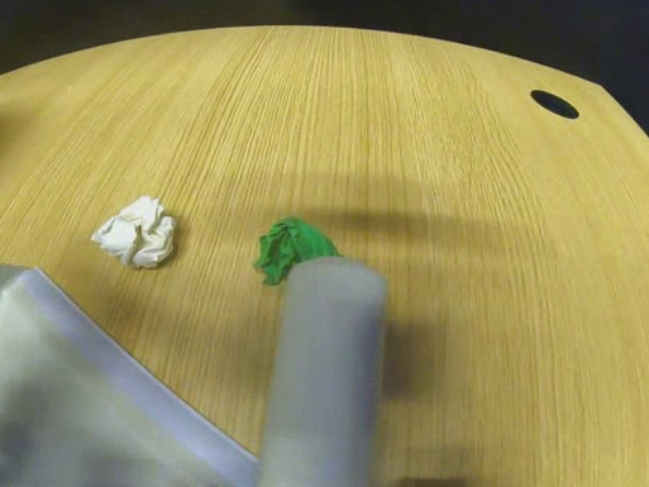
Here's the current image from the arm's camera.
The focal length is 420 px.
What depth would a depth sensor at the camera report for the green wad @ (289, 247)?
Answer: approximately 19.9 cm
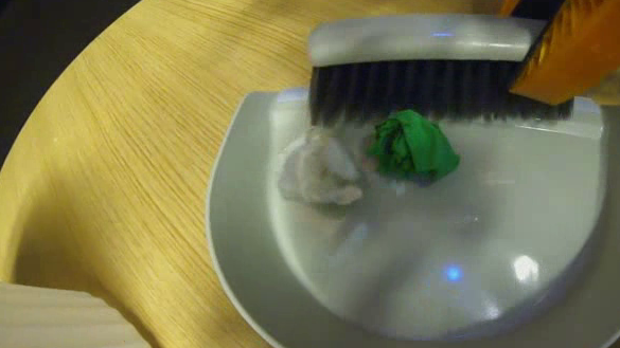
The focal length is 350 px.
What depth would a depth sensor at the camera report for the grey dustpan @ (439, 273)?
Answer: approximately 12.8 cm
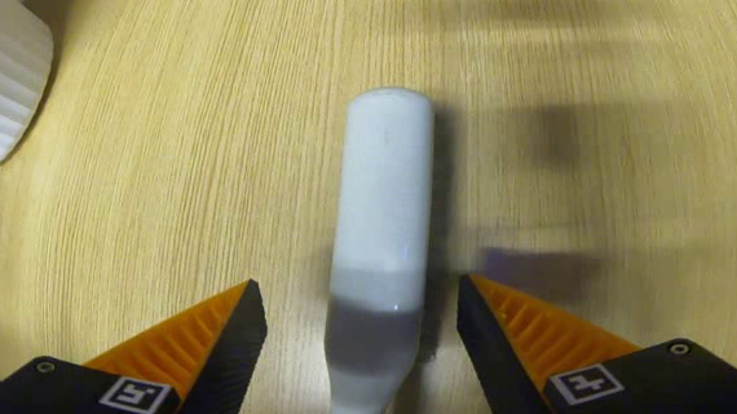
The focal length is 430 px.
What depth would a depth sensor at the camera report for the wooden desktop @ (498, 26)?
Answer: approximately 21.0 cm
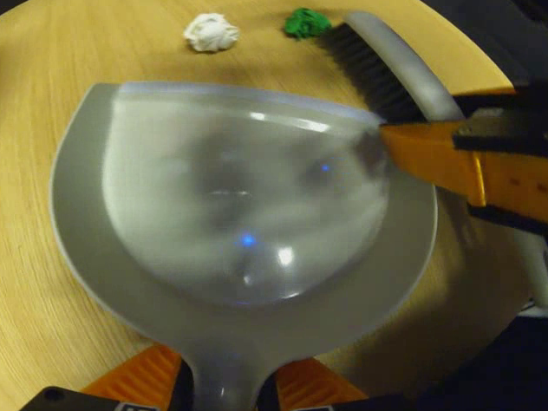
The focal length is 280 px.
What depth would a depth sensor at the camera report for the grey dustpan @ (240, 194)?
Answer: approximately 15.7 cm
